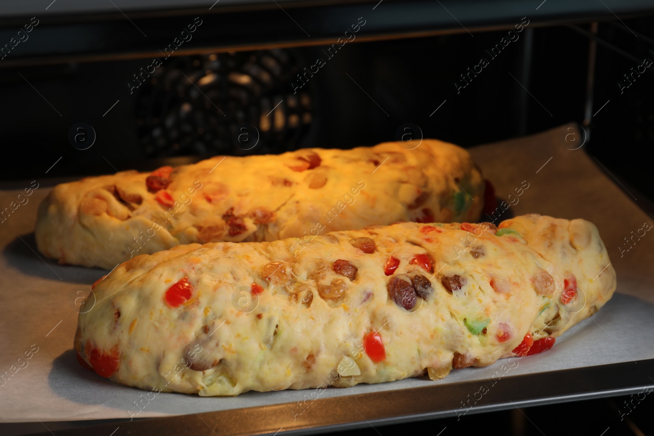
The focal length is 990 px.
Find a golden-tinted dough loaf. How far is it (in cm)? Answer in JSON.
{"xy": [341, 305], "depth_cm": 58.8}
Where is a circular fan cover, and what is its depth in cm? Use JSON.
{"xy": [223, 106], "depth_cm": 84.3}
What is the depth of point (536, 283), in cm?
60.9
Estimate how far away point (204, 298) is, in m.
0.58
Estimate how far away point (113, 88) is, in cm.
82.7
